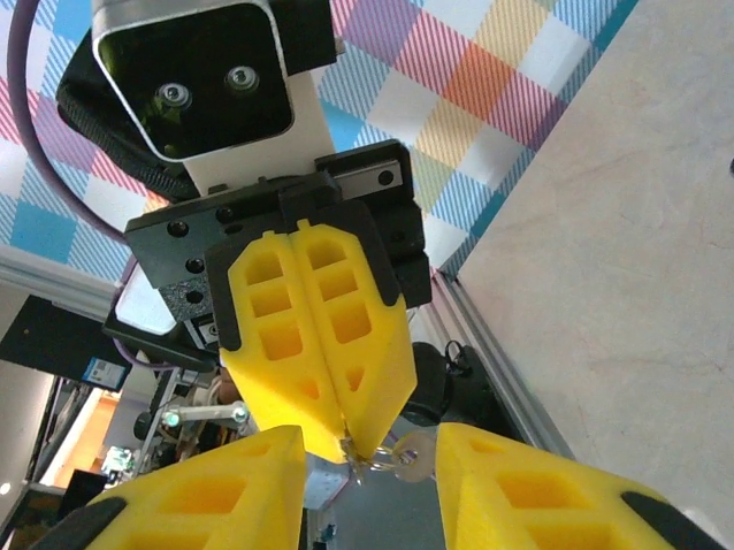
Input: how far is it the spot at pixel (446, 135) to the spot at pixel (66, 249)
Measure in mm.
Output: 651
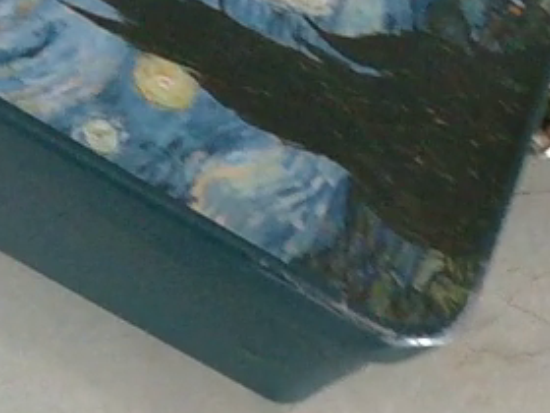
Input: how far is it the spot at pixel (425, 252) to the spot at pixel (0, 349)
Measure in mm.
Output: 105
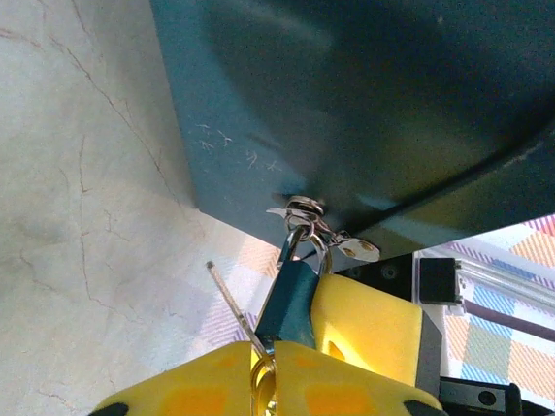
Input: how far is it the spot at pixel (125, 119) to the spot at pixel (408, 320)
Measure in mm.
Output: 98
